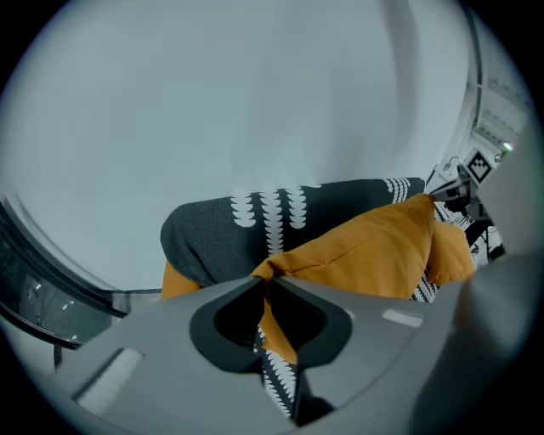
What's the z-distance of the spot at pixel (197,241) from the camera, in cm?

The spot at pixel (197,241) sits about 25.3 cm away.

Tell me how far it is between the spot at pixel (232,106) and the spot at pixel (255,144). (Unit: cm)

roughly 8.3 cm

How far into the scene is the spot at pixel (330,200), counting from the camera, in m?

Depth: 0.331 m.

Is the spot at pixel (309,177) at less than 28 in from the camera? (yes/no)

Yes

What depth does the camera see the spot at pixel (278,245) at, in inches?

12.2 in.

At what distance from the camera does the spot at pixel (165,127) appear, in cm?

Somewhere near 15.6 cm.

